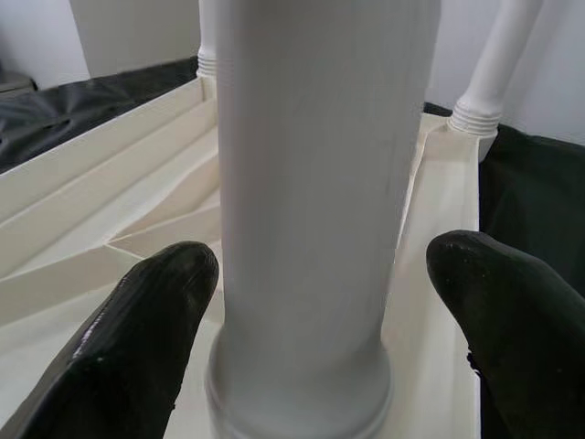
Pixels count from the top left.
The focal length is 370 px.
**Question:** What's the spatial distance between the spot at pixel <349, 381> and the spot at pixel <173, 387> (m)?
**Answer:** They're about 0.043 m apart.

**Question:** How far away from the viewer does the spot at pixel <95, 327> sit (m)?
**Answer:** Roughly 0.062 m from the viewpoint.

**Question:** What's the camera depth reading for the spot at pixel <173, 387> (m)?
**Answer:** 0.072 m, roughly.

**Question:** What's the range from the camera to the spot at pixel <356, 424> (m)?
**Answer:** The camera is 0.091 m from the spot at pixel <356, 424>.

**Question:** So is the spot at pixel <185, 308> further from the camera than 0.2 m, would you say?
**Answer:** no

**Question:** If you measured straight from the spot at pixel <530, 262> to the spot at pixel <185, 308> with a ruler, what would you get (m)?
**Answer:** About 0.070 m, straight-line.

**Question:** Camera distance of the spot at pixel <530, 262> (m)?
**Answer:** Looks like 0.074 m.

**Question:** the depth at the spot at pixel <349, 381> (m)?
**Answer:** 0.091 m.

